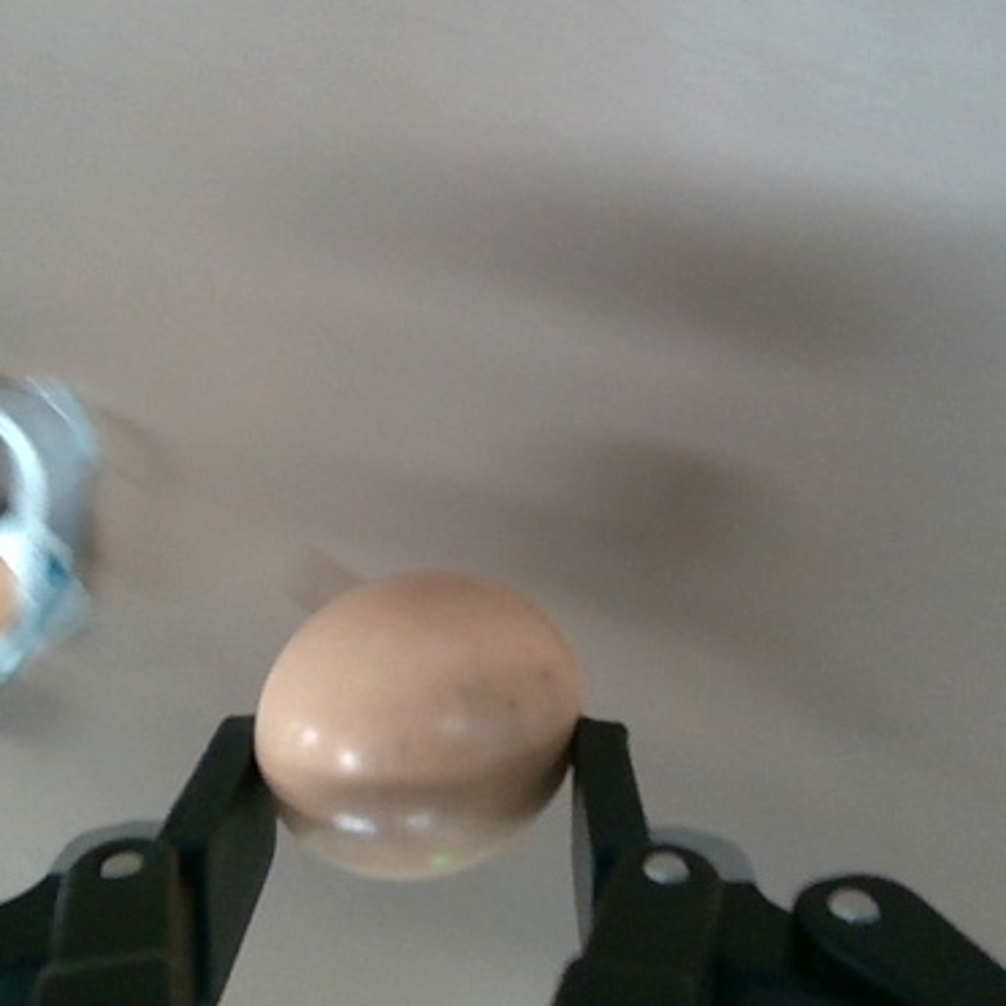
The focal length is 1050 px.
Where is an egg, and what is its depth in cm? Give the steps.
Position in the image: (418, 722)
Edges: (371, 877), (457, 575)
Size in pixels = √((457 - 371)² + (877 - 575)²) = 314 px
Actual size ≈ 4.1 cm
Depth = focal length · actual size / size in pixels = 1050 · 4.1 / 314 = 13.7 cm
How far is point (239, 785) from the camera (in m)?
0.139
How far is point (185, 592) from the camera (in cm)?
37.8
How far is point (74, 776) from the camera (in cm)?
41.4
